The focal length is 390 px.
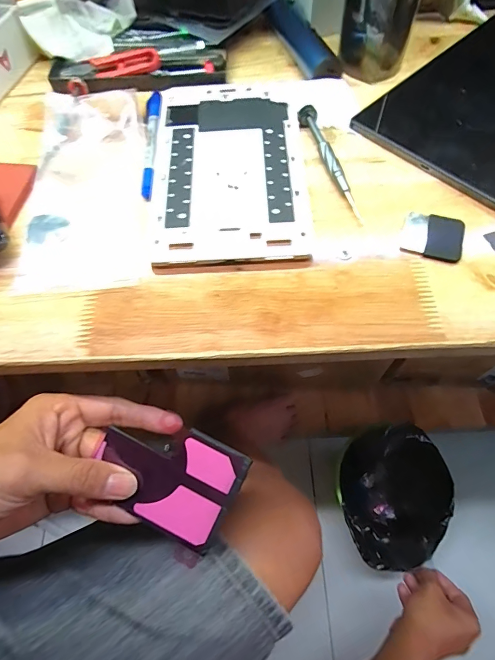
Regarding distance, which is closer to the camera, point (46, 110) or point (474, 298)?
point (474, 298)

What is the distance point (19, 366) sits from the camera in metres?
0.26

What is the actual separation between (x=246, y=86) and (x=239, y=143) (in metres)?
0.08

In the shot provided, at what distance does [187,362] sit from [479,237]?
8.92 inches

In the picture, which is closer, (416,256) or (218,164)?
(416,256)

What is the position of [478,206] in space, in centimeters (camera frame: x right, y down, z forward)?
(17.4, -9.3, 29.1)

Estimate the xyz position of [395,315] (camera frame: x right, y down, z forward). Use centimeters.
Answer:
(9.9, -1.0, 25.9)

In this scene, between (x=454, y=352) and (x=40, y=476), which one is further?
(x=454, y=352)

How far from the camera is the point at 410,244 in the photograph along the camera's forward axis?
0.28 m

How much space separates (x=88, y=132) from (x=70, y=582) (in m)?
0.39

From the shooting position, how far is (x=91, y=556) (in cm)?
34.8

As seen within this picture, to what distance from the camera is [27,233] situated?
30.1cm

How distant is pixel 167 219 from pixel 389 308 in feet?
0.58

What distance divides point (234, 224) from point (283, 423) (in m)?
0.54

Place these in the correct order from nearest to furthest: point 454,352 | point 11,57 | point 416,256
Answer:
point 454,352
point 416,256
point 11,57

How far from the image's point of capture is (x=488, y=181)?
0.30 metres

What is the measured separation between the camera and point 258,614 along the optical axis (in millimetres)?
290

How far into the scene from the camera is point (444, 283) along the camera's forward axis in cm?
26.7

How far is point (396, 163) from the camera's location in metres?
0.32

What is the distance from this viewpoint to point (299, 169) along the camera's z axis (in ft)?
1.04

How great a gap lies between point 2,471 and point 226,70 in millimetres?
383

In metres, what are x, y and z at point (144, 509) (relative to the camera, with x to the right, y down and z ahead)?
(-0.064, 0.113, 0.243)

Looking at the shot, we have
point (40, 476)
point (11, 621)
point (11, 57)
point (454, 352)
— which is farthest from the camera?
point (11, 57)
